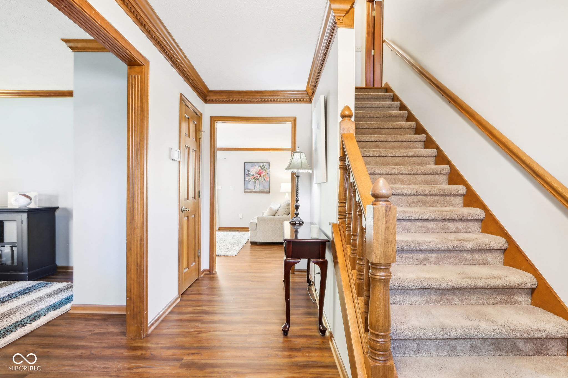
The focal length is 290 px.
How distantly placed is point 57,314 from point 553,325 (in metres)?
3.53

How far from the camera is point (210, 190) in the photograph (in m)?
3.99

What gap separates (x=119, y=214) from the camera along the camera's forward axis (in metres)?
2.60

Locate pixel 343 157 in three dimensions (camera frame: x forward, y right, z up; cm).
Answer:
(180, 37, 20)

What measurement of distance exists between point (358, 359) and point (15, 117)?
4.99 meters

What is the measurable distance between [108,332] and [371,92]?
13.3 feet

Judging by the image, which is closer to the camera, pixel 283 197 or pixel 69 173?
pixel 69 173

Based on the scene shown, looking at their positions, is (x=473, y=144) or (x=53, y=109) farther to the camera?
(x=53, y=109)

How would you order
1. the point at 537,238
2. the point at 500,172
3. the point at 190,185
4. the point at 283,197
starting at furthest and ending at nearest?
the point at 283,197, the point at 190,185, the point at 500,172, the point at 537,238

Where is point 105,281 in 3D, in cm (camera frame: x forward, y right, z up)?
(263, -164, -85)

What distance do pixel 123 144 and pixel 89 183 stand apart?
0.47 metres

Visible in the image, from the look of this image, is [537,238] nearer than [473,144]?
Yes

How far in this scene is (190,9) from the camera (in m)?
2.17

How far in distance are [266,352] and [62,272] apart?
11.0 feet

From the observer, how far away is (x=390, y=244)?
1.05 metres

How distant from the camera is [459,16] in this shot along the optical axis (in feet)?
7.91

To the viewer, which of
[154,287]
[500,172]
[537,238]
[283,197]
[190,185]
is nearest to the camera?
[537,238]

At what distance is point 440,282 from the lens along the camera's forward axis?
155cm

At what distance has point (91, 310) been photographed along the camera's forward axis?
262 cm

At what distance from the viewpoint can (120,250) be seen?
8.51ft

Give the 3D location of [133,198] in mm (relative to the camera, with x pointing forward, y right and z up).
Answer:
(2164, -1139, -69)

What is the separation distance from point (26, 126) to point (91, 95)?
2.09 metres

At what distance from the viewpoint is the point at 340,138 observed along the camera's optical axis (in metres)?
1.86
